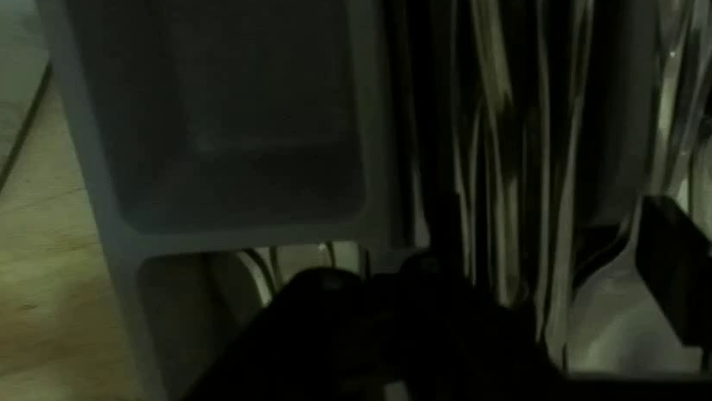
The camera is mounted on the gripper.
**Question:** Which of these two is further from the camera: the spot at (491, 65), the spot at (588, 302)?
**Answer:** spot at (588, 302)

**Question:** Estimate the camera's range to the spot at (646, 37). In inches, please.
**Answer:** 5.6

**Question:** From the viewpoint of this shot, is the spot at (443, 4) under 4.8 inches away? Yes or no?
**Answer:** no

